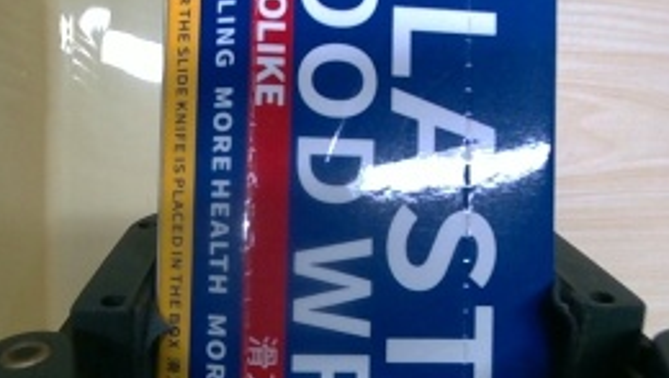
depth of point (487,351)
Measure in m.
That's 0.077 m.
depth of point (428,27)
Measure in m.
That's 0.080 m.
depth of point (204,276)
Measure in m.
That's 0.074 m.
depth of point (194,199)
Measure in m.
That's 0.074 m.
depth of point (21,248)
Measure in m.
That's 0.233 m.
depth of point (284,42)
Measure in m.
That's 0.077 m.
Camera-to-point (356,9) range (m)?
Somewhere near 0.079 m.
